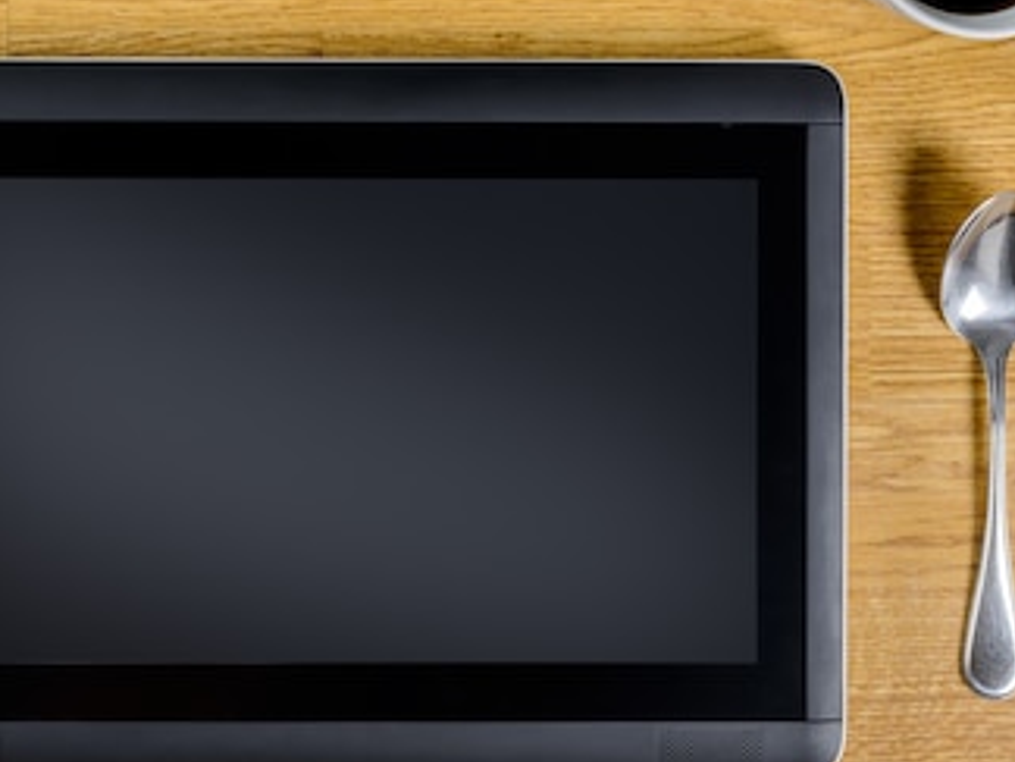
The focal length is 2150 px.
Where along the depth axis is pixel [853, 95], counting from the camera? Answer: Roughly 776 millimeters from the viewpoint.
depth of the black tablet at [299, 418] Answer: Looks like 761 millimeters.
Using depth, how far is the black tablet at [299, 418] from the spoon at [997, 324]? Answer: I'd say 252 millimeters.
Tell me the distance from the camera to pixel [656, 308]. Answer: Roughly 756 millimeters.
